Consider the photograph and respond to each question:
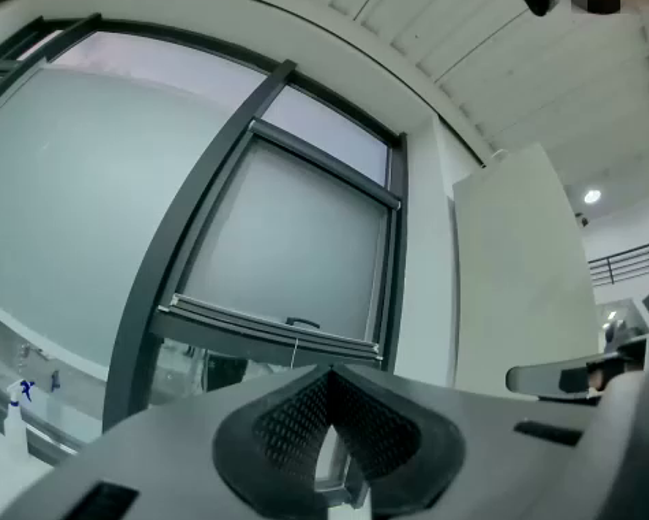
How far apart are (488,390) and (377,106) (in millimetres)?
1709

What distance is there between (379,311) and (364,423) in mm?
872

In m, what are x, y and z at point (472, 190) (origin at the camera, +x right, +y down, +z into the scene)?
(0.624, -0.300, 0.746)

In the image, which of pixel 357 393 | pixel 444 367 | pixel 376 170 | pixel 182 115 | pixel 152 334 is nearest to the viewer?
pixel 357 393

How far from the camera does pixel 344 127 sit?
128.4 centimetres

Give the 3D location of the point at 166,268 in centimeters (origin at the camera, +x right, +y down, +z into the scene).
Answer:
(-45.4, 2.2, 51.0)

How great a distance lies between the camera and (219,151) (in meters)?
0.669

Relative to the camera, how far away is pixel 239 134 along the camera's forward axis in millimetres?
737

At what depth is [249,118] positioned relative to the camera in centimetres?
76.6

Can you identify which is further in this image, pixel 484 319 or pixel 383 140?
pixel 383 140

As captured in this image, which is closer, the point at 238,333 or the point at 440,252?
the point at 238,333

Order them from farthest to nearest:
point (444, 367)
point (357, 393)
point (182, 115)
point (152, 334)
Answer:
point (182, 115)
point (444, 367)
point (152, 334)
point (357, 393)

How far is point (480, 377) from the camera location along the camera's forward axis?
0.480m

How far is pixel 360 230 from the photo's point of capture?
105.2 centimetres

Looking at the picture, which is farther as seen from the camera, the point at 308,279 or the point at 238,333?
the point at 308,279

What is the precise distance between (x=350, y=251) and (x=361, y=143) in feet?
2.788

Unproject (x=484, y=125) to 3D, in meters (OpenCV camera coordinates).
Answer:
(1.453, -1.259, 1.421)

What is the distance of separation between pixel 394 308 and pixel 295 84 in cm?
150.2

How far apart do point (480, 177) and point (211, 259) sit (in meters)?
1.125

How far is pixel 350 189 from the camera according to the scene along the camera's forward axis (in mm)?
1052

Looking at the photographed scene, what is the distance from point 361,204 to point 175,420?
114.7cm

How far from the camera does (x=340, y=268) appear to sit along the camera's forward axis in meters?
0.935

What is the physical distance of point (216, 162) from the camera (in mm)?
656
